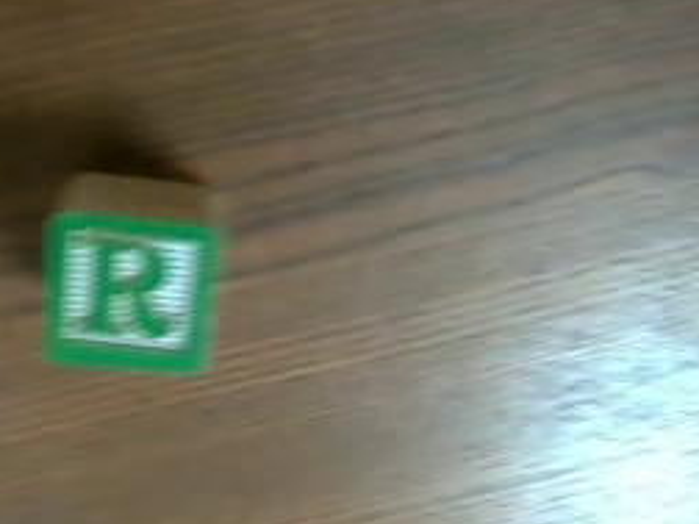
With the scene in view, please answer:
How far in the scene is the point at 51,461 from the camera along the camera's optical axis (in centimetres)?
20.7

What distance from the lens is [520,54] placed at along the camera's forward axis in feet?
0.643

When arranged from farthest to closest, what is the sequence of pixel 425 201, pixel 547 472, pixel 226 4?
pixel 547 472 → pixel 425 201 → pixel 226 4

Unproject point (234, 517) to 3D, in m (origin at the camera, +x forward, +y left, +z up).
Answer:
(0.221, 0.029, -0.064)

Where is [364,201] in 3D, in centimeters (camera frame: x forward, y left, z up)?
(20.0, -0.3, 1.3)

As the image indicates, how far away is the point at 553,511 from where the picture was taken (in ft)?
0.775

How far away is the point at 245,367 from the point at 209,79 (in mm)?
66

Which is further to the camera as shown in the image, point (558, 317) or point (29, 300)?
point (558, 317)

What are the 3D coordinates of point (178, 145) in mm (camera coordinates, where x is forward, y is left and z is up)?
(189, 36, 24)

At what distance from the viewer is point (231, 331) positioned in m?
0.204

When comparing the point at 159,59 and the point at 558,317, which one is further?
the point at 558,317

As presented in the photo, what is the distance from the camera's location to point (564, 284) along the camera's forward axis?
215 millimetres

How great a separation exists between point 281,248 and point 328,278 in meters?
0.013

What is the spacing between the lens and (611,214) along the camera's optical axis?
21.1 centimetres

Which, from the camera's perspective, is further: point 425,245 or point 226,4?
point 425,245

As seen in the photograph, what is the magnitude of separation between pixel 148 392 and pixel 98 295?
0.048 m

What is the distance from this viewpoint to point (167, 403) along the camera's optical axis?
208mm

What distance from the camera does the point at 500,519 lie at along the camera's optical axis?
0.234 metres

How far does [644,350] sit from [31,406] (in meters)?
0.148

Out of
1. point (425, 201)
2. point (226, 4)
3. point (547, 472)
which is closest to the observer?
point (226, 4)

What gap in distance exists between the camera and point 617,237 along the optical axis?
0.701 feet

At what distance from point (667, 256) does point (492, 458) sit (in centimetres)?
6.5

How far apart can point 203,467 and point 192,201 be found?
71mm
